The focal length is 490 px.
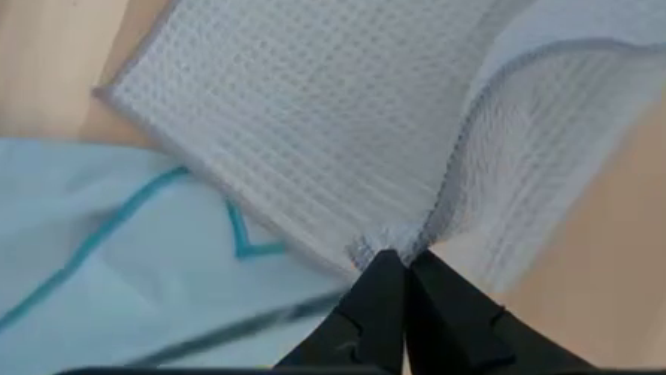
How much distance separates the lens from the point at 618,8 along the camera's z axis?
0.23 meters

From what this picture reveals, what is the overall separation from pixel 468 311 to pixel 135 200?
0.23 m

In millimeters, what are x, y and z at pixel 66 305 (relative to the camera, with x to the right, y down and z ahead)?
(-140, 62, 260)

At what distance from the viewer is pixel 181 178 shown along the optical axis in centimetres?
26.0

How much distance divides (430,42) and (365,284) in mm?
194

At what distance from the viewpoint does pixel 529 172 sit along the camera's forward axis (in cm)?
24.1

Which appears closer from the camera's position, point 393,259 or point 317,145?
point 393,259

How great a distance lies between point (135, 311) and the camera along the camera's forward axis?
26.0 centimetres

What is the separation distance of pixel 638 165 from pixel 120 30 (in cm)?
28.3

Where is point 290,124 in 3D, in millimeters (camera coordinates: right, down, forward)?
(-22, -33, 257)

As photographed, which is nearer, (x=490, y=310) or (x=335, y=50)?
(x=490, y=310)

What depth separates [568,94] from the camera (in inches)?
9.35

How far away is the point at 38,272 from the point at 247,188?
120mm

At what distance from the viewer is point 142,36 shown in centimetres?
26.8

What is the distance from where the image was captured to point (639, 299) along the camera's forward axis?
238mm

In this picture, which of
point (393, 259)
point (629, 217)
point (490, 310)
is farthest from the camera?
point (629, 217)

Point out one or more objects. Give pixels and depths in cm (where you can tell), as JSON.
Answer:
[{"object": "light blue towel", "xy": [23, 301], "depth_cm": 26.0}, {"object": "grey towel", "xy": [399, 227]}]

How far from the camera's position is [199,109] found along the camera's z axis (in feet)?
0.86
